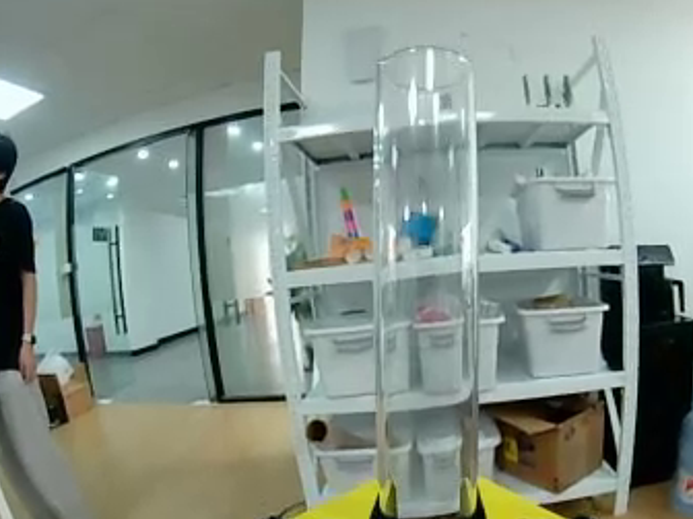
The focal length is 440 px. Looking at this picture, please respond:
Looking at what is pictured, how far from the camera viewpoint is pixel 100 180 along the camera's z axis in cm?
394.2

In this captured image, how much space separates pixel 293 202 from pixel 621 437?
1.688 m

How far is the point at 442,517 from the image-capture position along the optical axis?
0.084 meters

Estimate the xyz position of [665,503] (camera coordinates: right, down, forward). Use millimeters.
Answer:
(1181, 915, 1129)

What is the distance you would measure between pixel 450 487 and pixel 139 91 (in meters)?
4.075

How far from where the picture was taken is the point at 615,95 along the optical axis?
1.180 m

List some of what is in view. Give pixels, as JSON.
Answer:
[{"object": "clear test tube", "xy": [427, 320]}]

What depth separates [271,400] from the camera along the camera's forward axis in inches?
130.48

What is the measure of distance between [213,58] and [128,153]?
1387 millimetres

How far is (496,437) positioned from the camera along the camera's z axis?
50.68 inches

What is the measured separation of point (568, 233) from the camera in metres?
1.235

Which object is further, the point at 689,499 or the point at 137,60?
the point at 137,60

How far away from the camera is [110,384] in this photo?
3.879m

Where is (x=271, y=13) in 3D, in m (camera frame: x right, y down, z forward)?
(-0.567, -1.613, 2.511)

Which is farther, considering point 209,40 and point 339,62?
point 209,40

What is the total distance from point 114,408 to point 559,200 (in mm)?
3781

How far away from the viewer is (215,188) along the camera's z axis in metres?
3.416

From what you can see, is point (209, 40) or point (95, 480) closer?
point (95, 480)
